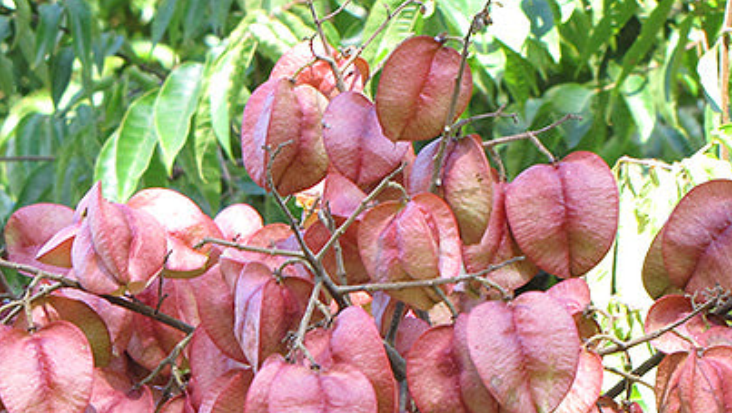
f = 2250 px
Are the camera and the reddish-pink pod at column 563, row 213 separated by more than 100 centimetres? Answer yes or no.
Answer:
No
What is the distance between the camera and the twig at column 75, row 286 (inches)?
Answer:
35.4 inches
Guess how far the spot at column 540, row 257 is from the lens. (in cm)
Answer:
86.8 centimetres
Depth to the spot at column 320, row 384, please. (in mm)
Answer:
809 millimetres
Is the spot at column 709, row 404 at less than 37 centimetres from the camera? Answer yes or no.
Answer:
No
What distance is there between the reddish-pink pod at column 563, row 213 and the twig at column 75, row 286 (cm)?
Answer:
19.4 centimetres
